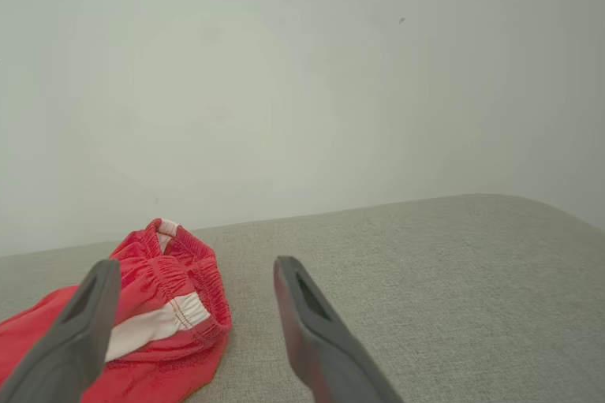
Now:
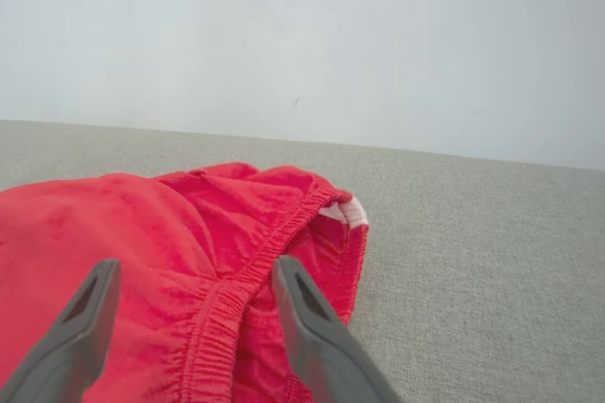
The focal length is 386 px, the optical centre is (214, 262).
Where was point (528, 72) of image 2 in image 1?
[327, 139]
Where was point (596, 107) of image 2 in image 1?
[385, 153]
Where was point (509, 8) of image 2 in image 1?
[297, 95]
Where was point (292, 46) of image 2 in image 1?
[136, 153]
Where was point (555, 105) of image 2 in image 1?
[355, 158]
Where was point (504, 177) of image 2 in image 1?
[332, 228]
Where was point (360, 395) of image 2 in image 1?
on the gripper
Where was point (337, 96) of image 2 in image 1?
[187, 186]
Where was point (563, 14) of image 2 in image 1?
[337, 92]
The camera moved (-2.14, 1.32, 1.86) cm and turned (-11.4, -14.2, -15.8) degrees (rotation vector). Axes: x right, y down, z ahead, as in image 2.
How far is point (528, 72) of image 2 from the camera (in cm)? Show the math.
Same point in image 1: (327, 139)
Lens distortion: too large to triangulate
Estimated depth ~ 45.6 cm
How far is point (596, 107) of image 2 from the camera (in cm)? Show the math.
Same point in image 1: (385, 153)
Lens distortion: too large to triangulate
Estimated depth ~ 44.6 cm
